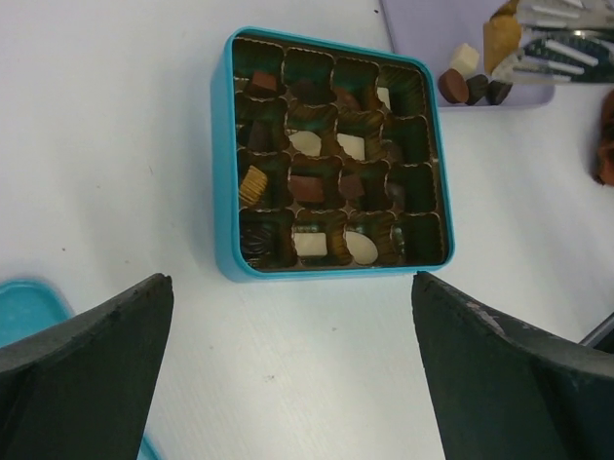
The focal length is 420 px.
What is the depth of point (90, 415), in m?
0.088
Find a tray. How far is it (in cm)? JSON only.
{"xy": [15, 309], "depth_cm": 26.6}
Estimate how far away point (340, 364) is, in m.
0.345
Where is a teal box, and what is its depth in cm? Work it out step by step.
Pixel: (345, 94)
Edges: (212, 155), (441, 146)
Size in the image = sqrt((441 - 212)**2 + (155 - 146)**2) = 229 px
True size ~ 19.1 cm
Depth = focal length * true size / size in the image = 420 * 19.1 / 229 = 35.0 cm
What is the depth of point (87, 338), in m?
0.088
